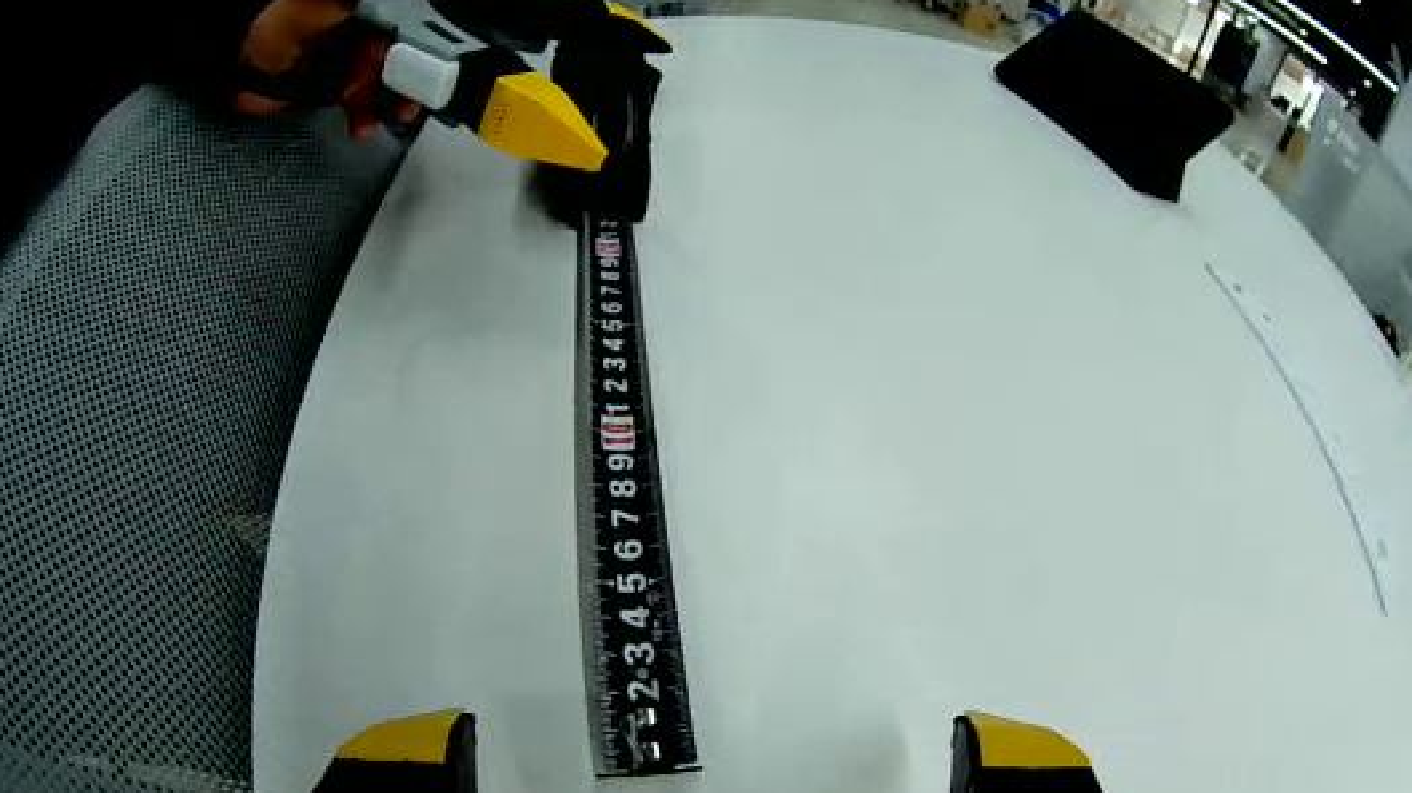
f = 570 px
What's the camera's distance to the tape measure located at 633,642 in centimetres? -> 13.9
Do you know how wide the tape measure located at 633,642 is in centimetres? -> 2.5
